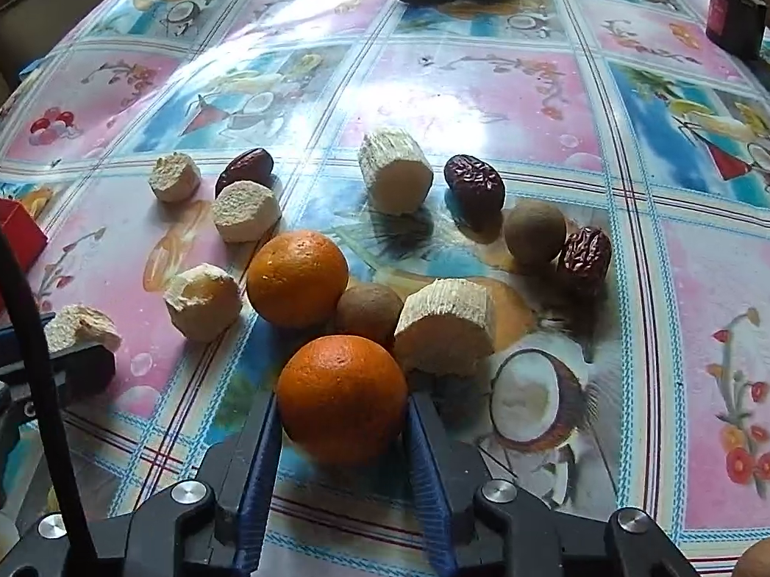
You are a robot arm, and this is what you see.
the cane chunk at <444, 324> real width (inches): 1
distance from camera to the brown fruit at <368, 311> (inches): 5
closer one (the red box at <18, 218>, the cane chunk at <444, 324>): cane chunk
